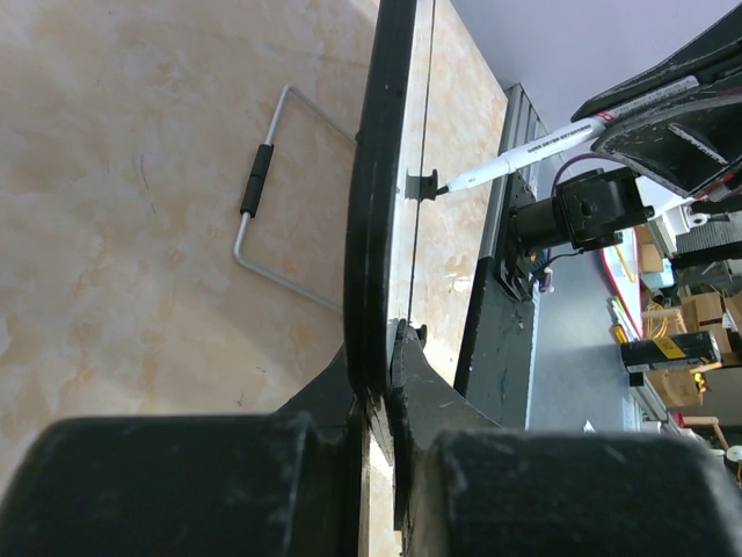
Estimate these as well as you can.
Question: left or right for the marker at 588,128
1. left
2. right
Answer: 2

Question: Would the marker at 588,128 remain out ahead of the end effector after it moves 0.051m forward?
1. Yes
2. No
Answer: 1

